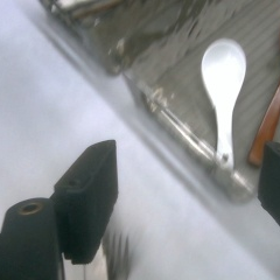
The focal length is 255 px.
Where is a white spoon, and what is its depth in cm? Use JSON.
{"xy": [222, 75], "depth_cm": 24.4}
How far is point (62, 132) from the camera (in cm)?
26.5
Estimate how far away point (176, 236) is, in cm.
21.9
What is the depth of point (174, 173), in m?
0.237
